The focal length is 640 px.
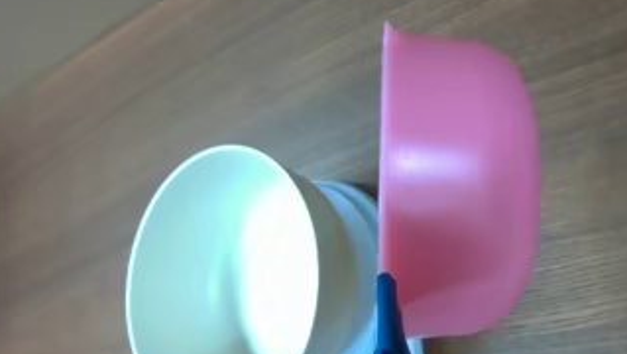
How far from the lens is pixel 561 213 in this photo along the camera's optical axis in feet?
1.184

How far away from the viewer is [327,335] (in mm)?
357

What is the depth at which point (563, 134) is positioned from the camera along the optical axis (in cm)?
36.8

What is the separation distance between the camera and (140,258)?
0.452 m

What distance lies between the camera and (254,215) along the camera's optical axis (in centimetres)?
46.1

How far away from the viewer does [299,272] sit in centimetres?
43.7

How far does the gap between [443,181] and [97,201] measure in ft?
1.995

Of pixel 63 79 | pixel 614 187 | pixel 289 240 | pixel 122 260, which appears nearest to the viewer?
pixel 614 187

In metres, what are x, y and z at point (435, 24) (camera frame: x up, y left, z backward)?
(0.108, -0.087, -0.441)

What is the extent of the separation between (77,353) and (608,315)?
1.696 ft

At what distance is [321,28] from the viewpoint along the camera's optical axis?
0.514m

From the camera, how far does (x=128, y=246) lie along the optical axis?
635mm

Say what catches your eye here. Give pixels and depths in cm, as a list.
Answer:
- pink scoop (455, 187): 12.4 cm

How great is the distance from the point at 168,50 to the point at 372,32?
24.9cm

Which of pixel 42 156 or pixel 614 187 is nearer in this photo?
pixel 614 187

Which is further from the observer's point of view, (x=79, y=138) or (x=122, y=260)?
(x=79, y=138)

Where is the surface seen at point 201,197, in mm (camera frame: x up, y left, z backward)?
(-14, 74, -451)

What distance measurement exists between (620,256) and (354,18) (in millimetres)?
268
